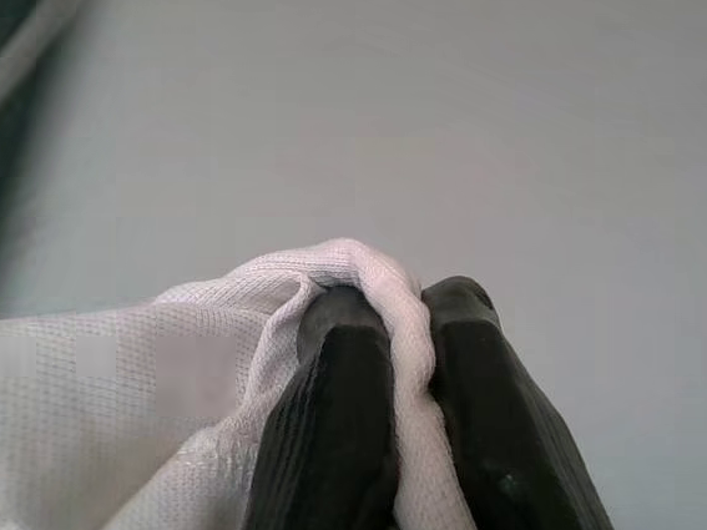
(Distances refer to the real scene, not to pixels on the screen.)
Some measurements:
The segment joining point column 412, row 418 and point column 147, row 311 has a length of 4.6 cm.
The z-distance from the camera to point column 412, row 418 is 6.3 cm.
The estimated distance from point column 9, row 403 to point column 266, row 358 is 3.5 cm.
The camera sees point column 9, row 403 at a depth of 6.4 cm.
